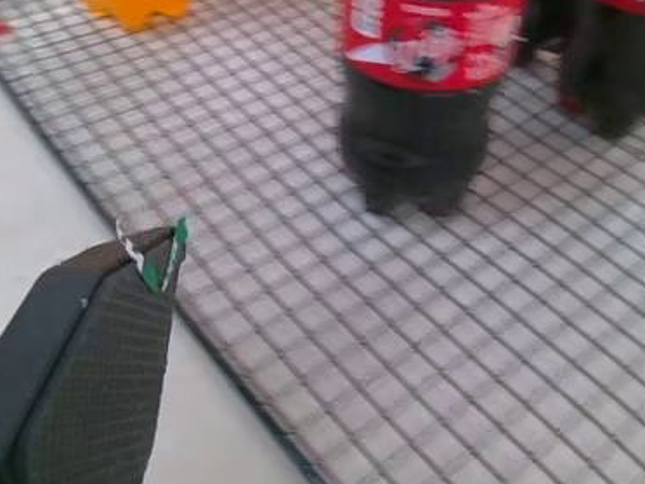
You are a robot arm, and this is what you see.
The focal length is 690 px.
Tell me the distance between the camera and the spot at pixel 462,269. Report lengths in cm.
~26.5 centimetres

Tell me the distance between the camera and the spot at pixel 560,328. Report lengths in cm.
~24.6 centimetres

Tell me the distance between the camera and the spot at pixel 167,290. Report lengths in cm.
~9.7 centimetres

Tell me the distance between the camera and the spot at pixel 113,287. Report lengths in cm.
~7.8 centimetres

